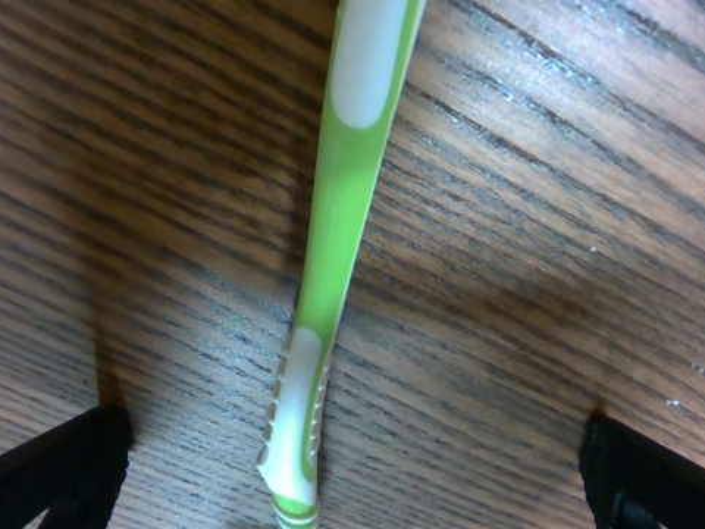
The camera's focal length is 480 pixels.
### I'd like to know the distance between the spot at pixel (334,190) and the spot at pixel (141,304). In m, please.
0.041

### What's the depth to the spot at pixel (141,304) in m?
0.083

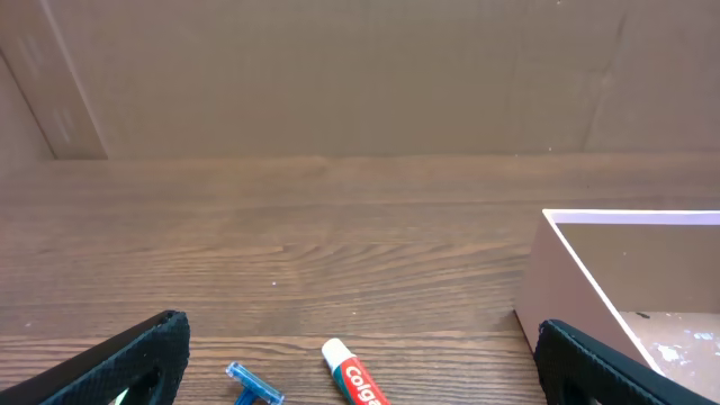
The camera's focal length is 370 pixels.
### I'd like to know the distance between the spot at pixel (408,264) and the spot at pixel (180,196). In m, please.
0.331

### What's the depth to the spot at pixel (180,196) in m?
0.499

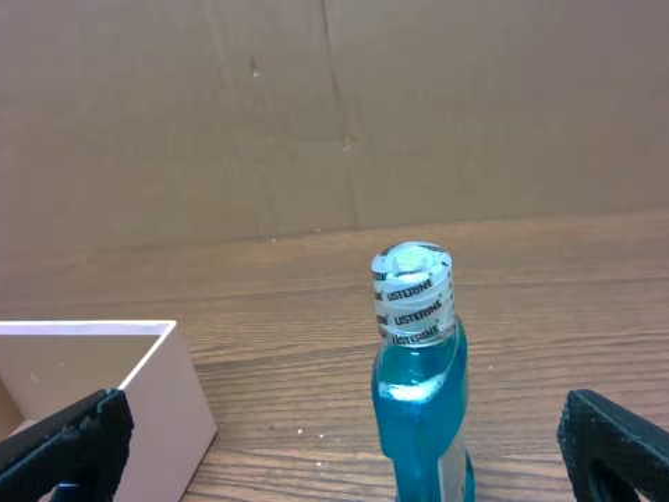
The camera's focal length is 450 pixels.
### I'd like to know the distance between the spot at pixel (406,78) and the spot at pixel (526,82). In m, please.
0.137

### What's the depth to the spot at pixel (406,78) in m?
0.533

